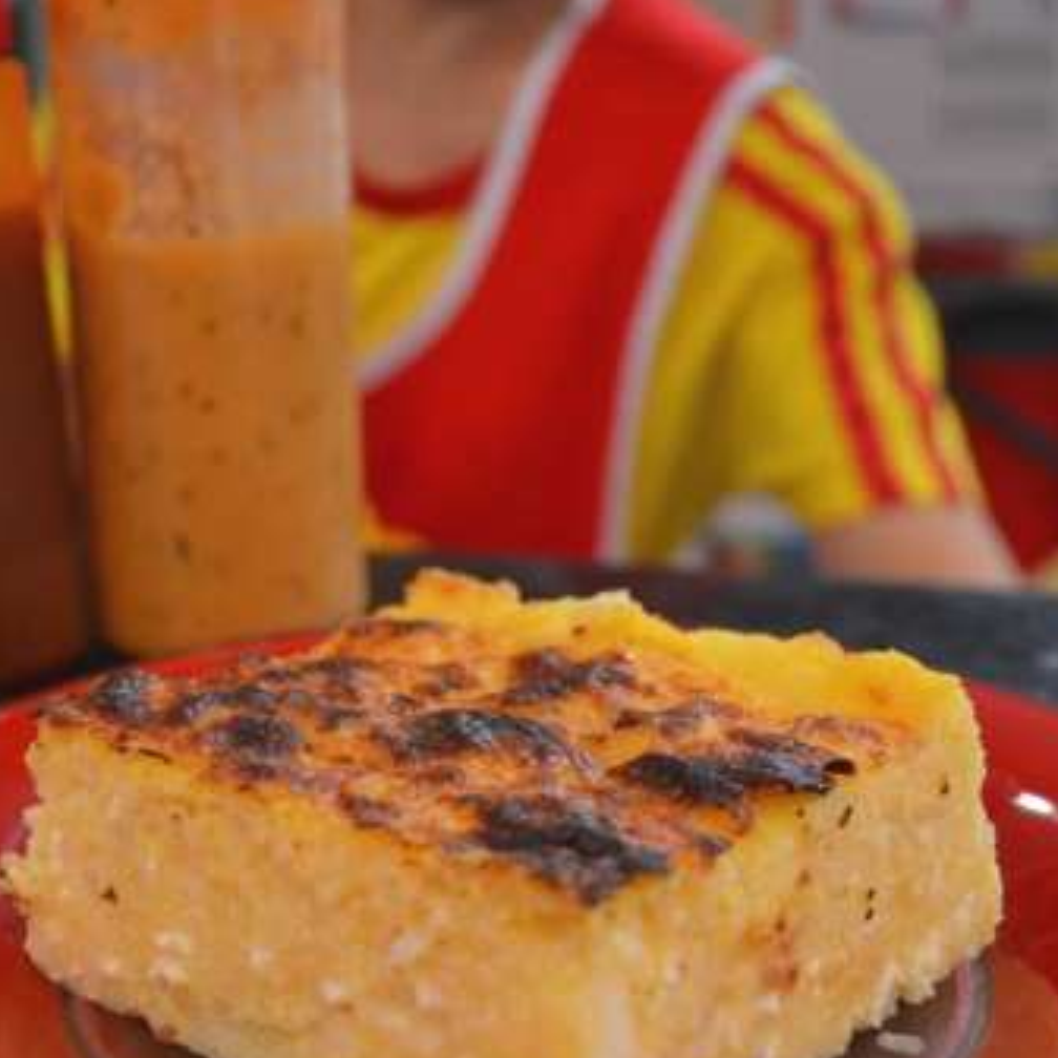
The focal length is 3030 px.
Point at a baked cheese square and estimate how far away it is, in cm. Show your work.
Position in the image: (511, 876)
Endpoints: (1, 876), (993, 876)
Apparent size = 993 - 1 = 992 px
Physical size ≈ 13.7 cm
Distance from the camera = focal length × physical size / apparent size = 3030 × 13.7 / 992 = 41.8 cm
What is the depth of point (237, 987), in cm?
42.3
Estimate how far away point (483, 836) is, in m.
0.398
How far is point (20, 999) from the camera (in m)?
0.444
